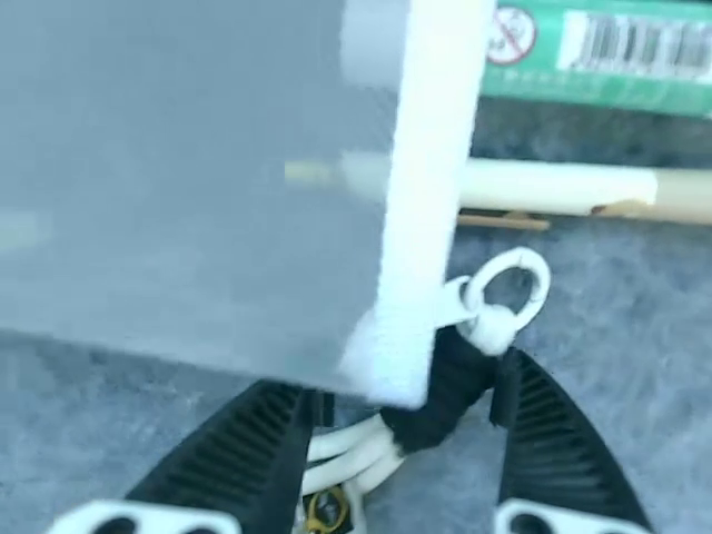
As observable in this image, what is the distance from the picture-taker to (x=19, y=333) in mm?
140

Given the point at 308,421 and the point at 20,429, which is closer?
the point at 308,421

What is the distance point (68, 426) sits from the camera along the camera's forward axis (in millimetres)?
148

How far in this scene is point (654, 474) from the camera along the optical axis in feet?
0.43

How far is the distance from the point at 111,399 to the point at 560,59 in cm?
14.1

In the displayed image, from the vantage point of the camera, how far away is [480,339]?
0.11 m

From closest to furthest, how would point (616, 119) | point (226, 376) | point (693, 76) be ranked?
point (693, 76) → point (616, 119) → point (226, 376)

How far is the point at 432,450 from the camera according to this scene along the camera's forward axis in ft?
0.44

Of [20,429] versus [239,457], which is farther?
[20,429]

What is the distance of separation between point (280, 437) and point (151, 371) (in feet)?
0.20

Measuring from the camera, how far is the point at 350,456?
0.13 m

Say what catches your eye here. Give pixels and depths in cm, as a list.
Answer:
- black zipper slider (446, 384): 11.4 cm

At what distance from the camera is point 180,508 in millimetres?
76

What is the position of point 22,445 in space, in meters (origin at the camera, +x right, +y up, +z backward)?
(-0.106, -0.054, -0.152)

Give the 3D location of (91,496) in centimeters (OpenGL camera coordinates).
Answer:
(-8.6, -7.1, -15.5)

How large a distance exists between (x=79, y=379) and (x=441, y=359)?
10.3 cm

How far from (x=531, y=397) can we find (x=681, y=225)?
0.05 m

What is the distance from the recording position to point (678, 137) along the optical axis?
4.15 inches
